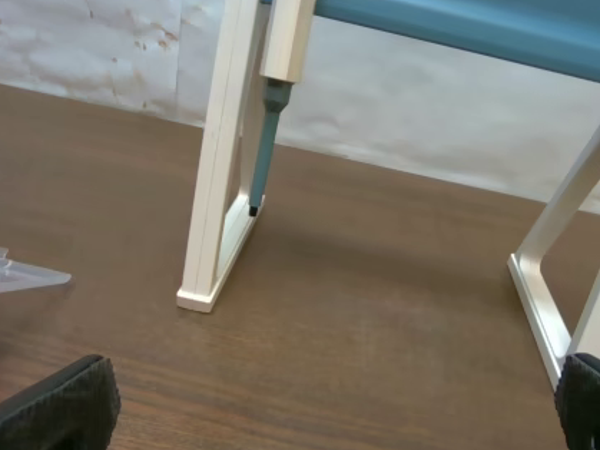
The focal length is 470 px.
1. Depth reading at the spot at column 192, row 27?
I'd estimate 57.7 centimeters.
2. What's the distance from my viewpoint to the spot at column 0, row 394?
Roughly 27.2 centimeters from the viewpoint.
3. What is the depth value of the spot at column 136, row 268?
I'd say 37.8 centimeters.
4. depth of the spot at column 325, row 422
The depth is 28.6 centimeters.
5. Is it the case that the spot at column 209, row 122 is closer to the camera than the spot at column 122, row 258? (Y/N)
Y
